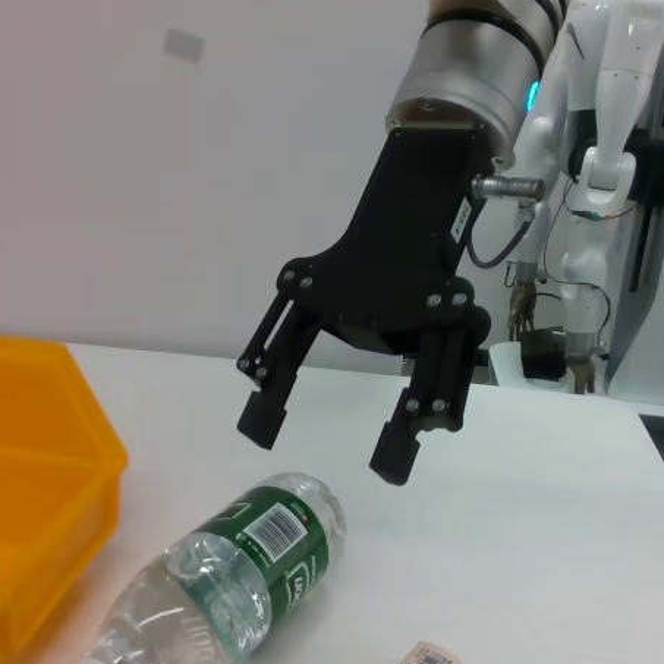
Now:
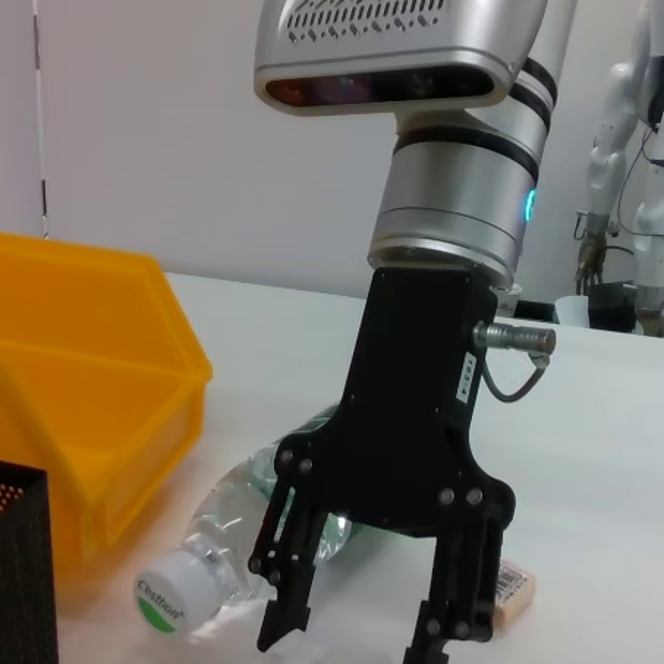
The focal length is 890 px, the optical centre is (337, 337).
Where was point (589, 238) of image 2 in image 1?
[520, 285]
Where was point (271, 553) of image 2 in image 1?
moved
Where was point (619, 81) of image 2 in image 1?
[540, 134]
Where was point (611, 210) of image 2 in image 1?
[539, 258]
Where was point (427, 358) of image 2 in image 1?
moved
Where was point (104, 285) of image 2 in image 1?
[13, 374]
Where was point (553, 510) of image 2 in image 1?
[478, 583]
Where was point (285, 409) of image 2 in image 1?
[208, 488]
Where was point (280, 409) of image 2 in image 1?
[204, 488]
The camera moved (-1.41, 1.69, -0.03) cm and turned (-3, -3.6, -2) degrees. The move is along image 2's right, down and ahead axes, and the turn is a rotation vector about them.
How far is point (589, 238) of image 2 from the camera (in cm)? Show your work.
In image 1: (520, 285)
Lens distortion: small
With the camera's turn undone = (520, 285) rotated by (3, 3.6, 2) degrees = (583, 244)
Disparity in x = 583 - 589 = -6 px, too small to triangulate
Depth: about 237.4 cm
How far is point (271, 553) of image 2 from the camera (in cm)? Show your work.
In image 1: it moved, so can't triangulate
Depth: about 31.8 cm
